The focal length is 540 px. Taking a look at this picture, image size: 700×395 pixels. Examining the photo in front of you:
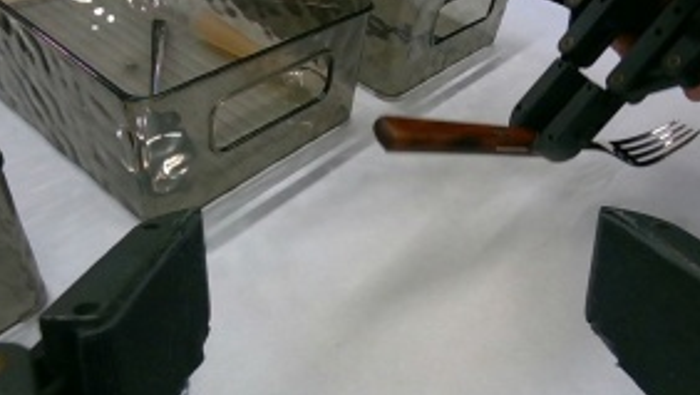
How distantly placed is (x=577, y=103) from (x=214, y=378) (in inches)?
7.65

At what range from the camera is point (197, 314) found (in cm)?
9.5

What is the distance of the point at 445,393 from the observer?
0.219 metres

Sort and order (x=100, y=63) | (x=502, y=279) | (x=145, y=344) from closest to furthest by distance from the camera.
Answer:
(x=145, y=344)
(x=502, y=279)
(x=100, y=63)

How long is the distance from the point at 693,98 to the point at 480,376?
0.526 ft

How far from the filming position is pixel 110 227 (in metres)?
0.258

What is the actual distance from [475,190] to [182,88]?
6.90 inches

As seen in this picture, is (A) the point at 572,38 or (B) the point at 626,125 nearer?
(A) the point at 572,38

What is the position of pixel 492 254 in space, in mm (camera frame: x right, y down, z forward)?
(74, 30, 279)

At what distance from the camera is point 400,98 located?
37.4 centimetres

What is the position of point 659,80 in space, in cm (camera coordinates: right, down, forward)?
(12.7, -4.8, 21.8)

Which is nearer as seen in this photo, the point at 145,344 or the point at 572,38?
the point at 145,344

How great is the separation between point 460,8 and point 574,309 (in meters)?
0.223

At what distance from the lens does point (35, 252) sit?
0.243 meters

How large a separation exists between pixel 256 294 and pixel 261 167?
0.263 ft

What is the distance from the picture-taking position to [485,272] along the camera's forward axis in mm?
269

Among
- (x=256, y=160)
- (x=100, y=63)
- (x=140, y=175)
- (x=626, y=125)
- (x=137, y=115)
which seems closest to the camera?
(x=137, y=115)

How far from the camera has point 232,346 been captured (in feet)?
0.729

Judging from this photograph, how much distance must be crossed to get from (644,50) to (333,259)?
0.538 feet

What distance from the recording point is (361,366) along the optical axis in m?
0.223

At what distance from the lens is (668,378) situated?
79 mm

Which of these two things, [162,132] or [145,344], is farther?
[162,132]

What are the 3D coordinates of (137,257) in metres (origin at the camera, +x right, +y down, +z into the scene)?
(-0.032, 0.009, 0.080)
